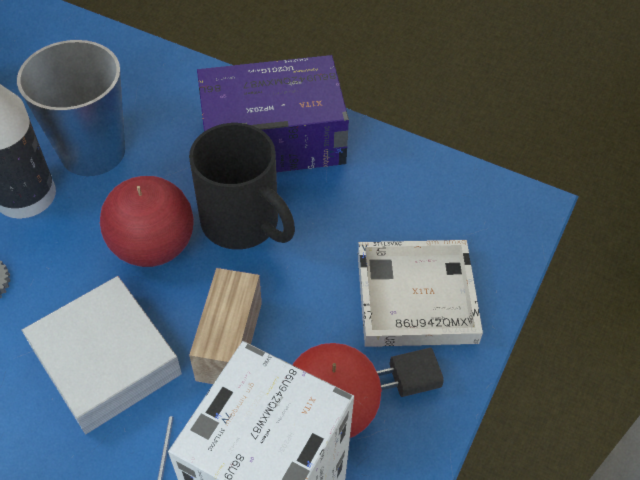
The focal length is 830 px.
[request] Tell me the distance between the mug at (241, 203) and the cup at (75, 83). I need it in centimetres. No need to be exact.
[reply] 22 centimetres
[request] What's the length of the vector from the box at (102, 353) to the spot at pixel (245, 56) in centimetres? No need to be exact.
[reply] 124 centimetres
[request] Which one's nearer, the box at (102, 353) or the spot at pixel (245, 56)?
[reply] The box at (102, 353)
[request] Say the depth of the spot at pixel (304, 338). I need it in centimetres. No need to be exact.
[reply] 70 centimetres
[request] depth of the cup at (75, 83)
I need it in centimetres. No need to be exact.
[reply] 79 centimetres
[request] What distance is there between the tray at (418, 293) and the spot at pixel (145, 70) in centimetres? No need to be exact.
[reply] 39 centimetres
[request] Work out how far the spot at pixel (319, 1) is from the camera's viewpoint. I need it in centimetres. No need to be exact.
[reply] 190 centimetres
